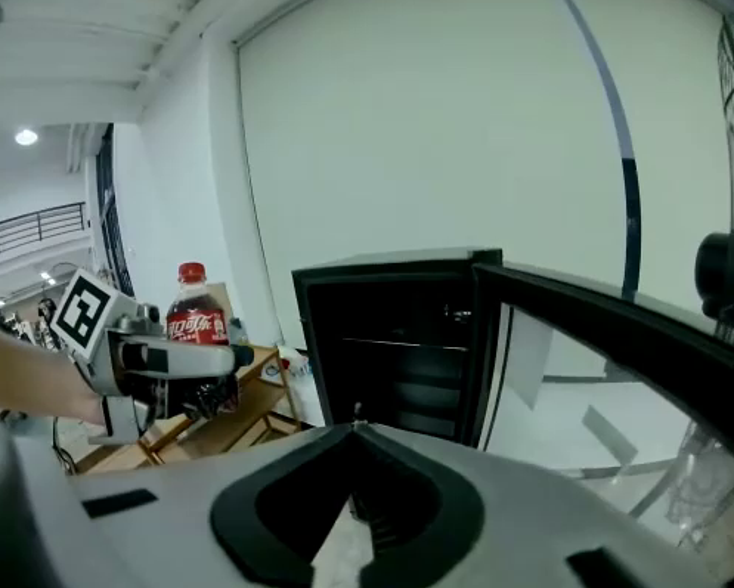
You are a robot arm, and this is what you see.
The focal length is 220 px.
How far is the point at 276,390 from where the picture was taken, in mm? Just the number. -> 964
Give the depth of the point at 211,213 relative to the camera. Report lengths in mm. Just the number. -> 978
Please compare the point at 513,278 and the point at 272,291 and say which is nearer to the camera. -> point at 513,278
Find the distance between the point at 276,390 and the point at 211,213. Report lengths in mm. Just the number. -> 966
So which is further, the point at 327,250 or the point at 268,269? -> point at 268,269
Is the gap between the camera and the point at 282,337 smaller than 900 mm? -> No.
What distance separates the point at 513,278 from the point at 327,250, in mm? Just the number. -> 917
